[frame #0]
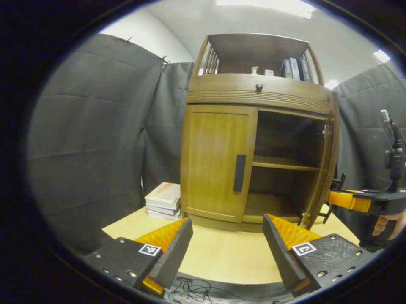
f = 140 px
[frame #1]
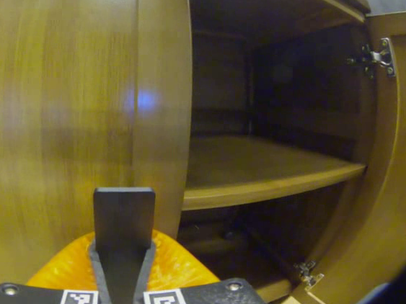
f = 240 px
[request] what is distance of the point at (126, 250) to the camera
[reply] Approximately 114 millimeters.
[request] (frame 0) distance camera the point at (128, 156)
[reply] The point at (128, 156) sits about 928 millimeters away.
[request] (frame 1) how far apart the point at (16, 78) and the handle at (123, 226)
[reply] Roughly 117 millimeters.
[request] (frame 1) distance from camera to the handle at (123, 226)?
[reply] Around 111 millimeters.
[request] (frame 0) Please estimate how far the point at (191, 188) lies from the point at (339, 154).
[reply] It's about 713 millimeters.
